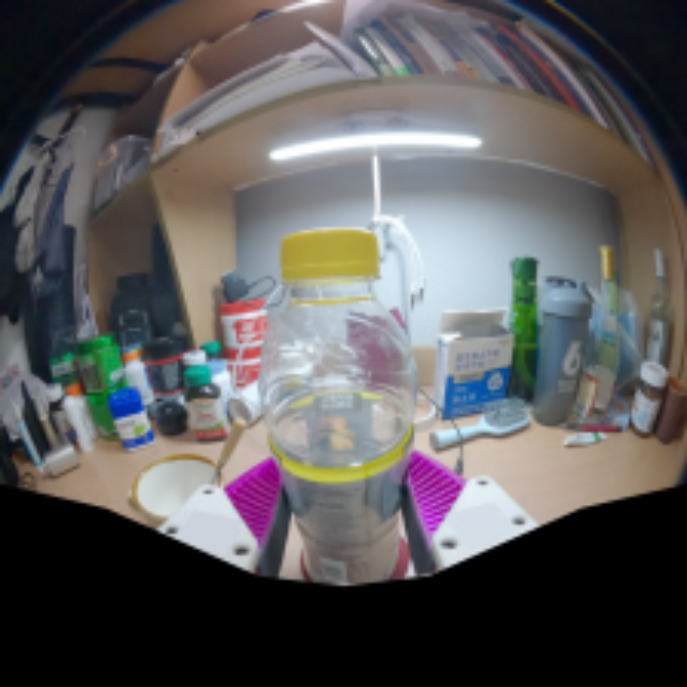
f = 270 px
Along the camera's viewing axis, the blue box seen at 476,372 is 37.7 cm out.
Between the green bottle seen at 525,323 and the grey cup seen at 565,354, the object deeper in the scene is the green bottle.
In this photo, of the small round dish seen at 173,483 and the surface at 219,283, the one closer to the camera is the small round dish seen at 173,483.
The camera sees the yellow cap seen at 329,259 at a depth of 7.9 cm.
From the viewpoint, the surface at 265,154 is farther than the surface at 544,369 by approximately 5.3 cm.
